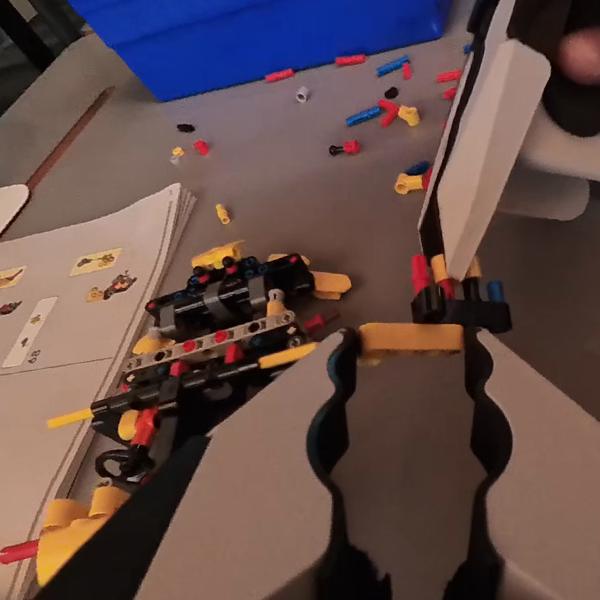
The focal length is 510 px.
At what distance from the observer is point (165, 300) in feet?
0.94

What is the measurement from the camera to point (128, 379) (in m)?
0.25

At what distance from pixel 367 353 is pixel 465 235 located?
0.04 meters

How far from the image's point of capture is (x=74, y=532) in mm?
153

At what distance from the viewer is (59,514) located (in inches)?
6.37

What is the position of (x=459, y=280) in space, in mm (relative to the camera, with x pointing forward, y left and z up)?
(150, -49, 5)

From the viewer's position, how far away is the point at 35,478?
27.2 centimetres

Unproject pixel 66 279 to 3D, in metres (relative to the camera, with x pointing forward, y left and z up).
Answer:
(0.391, 0.146, 0.007)

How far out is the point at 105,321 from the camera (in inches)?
13.26

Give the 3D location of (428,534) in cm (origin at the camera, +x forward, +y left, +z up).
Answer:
(16.4, -4.5, -8.3)

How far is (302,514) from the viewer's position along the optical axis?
75mm

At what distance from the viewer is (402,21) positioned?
383mm

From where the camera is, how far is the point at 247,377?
0.20 m
